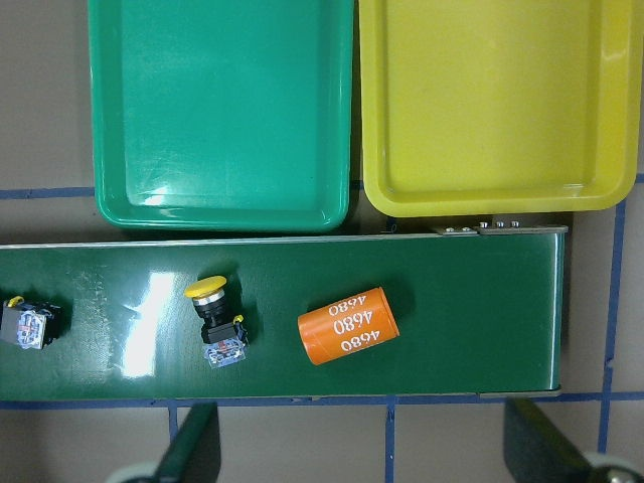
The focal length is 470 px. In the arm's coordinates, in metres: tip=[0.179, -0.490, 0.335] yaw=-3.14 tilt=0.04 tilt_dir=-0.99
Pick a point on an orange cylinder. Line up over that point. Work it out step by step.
Orange cylinder: at (358, 322)
Spot straight below the gripper: (344, 280)
Error right in the image ≈ 0.012 m
Error up in the image ≈ -0.032 m
Image right, in the arm's axes = (cos(yaw), sin(yaw)) = (cos(-3.14), sin(-3.14)) = (-1.000, -0.002)
Image up, in the arm's axes = (-sin(yaw), cos(yaw)) = (0.002, -1.000)
Move = error right × image right + error up × image up = 0.012 × (-1.000, -0.002) + (-0.032) × (0.002, -1.000) = (-0.012, 0.032) m
Target = tip + move = (0.179, -0.490) + (-0.012, 0.032) = (0.167, -0.458) m
Distance to move = √((-0.012)² + 0.032²) = 0.034 m
Lined up before the move (within 0.02 m)? 0.034 ≥ 0.02, so no
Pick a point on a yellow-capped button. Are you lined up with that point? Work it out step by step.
Yellow-capped button: at (204, 287)
Spot straight below the gripper: (344, 280)
Error right in the image ≈ -0.124 m
Error up in the image ≈ -0.001 m
Image right, in the arm's axes = (cos(yaw), sin(yaw)) = (cos(-3.14), sin(-3.14)) = (-1.000, -0.002)
Image up, in the arm's axes = (-sin(yaw), cos(yaw)) = (0.002, -1.000)
Move = error right × image right + error up × image up = -0.124 × (-1.000, -0.002) + (-0.001) × (0.002, -1.000) = (0.124, 0.001) m
Target = tip + move = (0.179, -0.490) + (0.124, 0.001) = (0.303, -0.489) m
Distance to move = √(0.124² + 0.001²) = 0.124 m
Lined up (within 0.02 m)? 0.124 ≥ 0.02, so no
